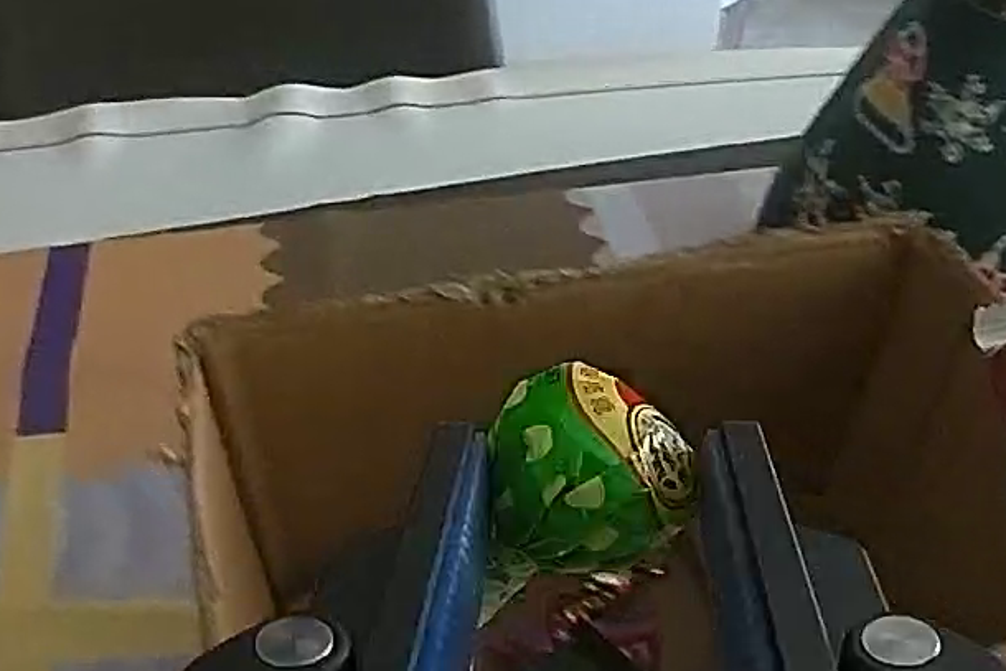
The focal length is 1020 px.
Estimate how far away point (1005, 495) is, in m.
0.292
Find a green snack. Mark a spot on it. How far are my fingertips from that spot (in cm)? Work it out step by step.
Where the fingertips would meet: pixel (591, 458), depth ≈ 13.1 cm
Green snack: pixel (591, 460), depth ≈ 11.9 cm
Ahead = object depth - fingertip depth = 11.9 - 13.1 = -1.2 cm
Right of the fingertips ≈ 0.0 cm
Down from the fingertips ≈ -0.3 cm
Distance = √(ahead² + right² + down²) = √((-1.2)² + 0.0² + (-0.3)²) = 1.2 cm
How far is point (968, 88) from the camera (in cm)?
39.0
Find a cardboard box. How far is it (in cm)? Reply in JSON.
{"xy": [838, 342], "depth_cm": 33.9}
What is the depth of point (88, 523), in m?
0.363
